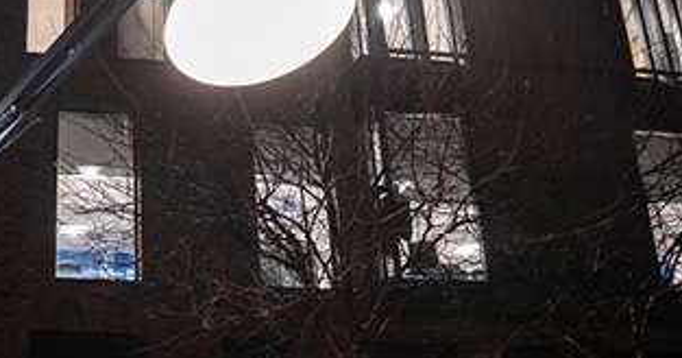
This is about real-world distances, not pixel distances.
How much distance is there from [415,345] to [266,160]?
6322 millimetres

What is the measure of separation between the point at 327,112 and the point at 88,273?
558 cm

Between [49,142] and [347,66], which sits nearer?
[347,66]

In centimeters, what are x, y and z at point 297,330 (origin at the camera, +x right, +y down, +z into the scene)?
(-72, 245, 1489)

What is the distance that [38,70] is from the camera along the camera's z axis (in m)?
3.83

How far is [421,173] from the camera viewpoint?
12152mm

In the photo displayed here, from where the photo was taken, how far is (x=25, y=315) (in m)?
14.2

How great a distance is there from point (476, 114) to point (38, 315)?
296 inches

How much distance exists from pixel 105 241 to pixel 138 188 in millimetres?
2283

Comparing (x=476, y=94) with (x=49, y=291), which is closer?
(x=476, y=94)

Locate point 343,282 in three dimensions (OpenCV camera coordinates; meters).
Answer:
(0.01, 1.26, 11.22)

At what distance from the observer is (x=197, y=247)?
43.3 feet

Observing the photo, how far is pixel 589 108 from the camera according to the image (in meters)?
13.7

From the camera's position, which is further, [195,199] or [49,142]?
[49,142]

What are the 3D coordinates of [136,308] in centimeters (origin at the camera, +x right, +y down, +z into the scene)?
(-334, 211, 1472)

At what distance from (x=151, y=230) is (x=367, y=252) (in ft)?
13.8

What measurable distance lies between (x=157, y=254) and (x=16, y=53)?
16.3 feet

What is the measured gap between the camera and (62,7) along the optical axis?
1797 cm

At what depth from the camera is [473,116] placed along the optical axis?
39.8ft

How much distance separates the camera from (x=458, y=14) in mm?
17833

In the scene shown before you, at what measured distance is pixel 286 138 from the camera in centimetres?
1183
